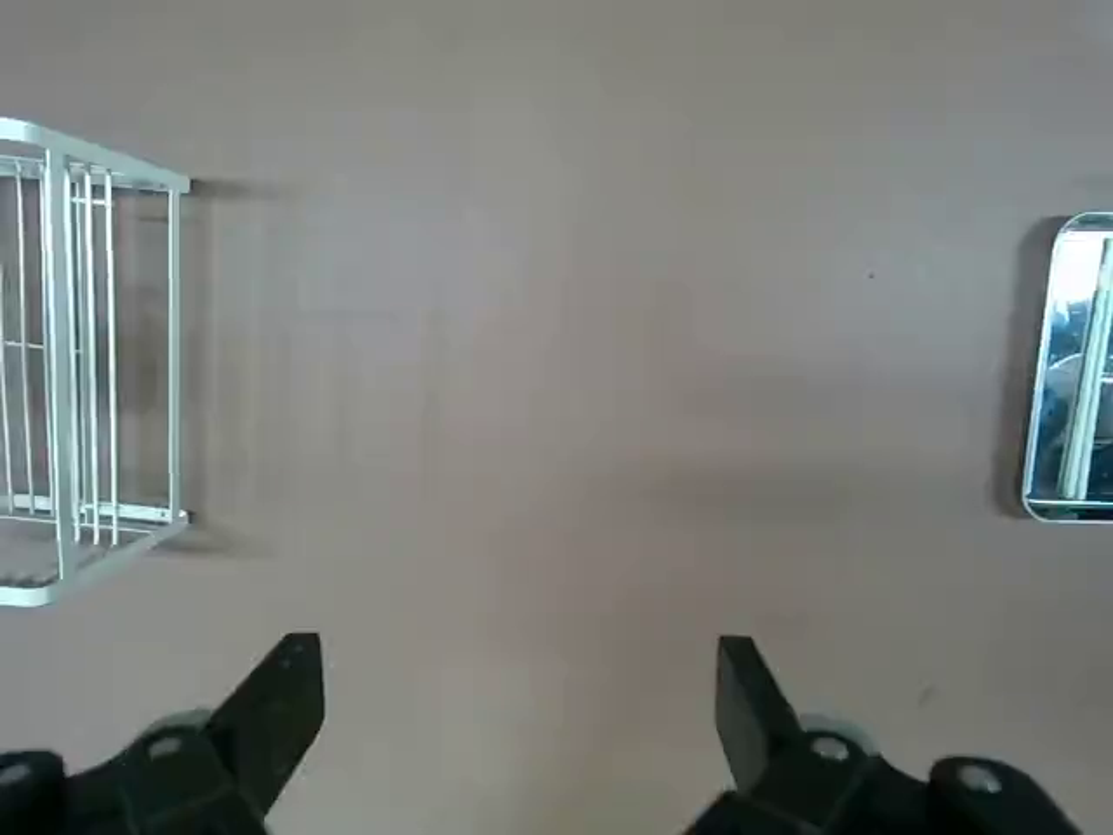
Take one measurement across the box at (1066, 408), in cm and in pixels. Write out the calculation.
Actual size: about 26.0 cm
Endpoints: (1066, 221), (1066, 521)
Apparent size = 521 - 221 = 300 px
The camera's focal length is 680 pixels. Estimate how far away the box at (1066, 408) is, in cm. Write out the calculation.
Depth = focal length * actual size / apparent size = 680 * 26.0 / 300 = 58.9 cm
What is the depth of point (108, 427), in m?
0.610
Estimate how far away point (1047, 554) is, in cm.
61.0
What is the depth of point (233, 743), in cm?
10.6
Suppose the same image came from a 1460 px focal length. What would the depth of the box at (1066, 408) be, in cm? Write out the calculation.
Depth = focal length * actual size / apparent size = 1460 * 26.0 / 300 = 126.5 cm
